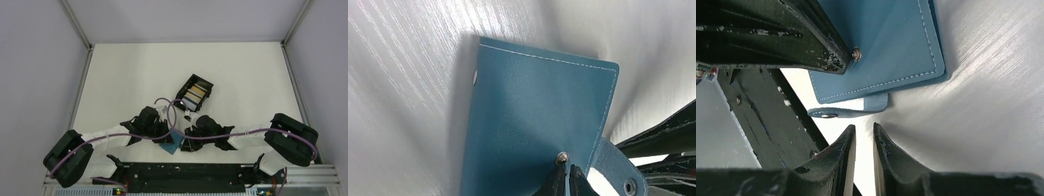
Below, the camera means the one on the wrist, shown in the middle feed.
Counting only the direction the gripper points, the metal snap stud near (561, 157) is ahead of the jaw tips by 0.5 cm.
